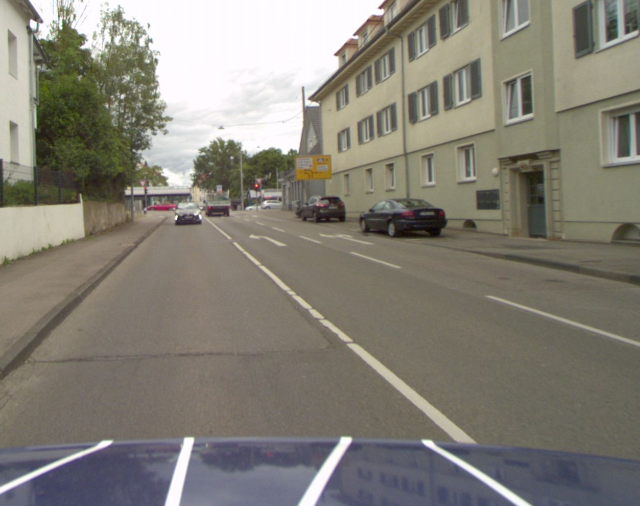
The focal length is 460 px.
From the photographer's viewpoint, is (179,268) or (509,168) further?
(509,168)

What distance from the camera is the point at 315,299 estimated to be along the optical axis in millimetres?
8523

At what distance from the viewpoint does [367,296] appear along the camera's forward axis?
880 centimetres

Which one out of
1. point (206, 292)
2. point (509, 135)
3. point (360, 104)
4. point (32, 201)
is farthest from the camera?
point (360, 104)

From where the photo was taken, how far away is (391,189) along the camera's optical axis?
87.6ft

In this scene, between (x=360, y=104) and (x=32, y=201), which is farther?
(x=360, y=104)

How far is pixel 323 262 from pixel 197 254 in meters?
3.61

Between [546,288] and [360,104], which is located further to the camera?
[360,104]

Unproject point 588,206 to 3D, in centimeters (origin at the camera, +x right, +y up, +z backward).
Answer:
(675, 135, -1485)

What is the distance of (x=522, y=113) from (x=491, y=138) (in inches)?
77.9

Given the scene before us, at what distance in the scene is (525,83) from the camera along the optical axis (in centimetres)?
1622

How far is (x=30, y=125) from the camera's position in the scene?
14193 mm

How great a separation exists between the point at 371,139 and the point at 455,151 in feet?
28.5

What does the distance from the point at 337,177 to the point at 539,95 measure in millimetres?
19517

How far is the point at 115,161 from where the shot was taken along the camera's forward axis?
1923 centimetres

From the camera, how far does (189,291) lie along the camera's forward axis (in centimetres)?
867

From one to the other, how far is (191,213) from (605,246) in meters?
20.3

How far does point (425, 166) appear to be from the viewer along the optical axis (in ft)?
75.4

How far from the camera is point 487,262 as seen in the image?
13.2 m

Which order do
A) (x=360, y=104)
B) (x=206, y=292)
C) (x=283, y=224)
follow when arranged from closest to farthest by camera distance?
(x=206, y=292) → (x=360, y=104) → (x=283, y=224)

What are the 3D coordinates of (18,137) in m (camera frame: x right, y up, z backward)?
(-9.88, 3.75, -13.09)

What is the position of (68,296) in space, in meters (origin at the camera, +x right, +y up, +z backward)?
(-4.07, -0.76, -6.88)

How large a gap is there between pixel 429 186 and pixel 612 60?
9896 mm
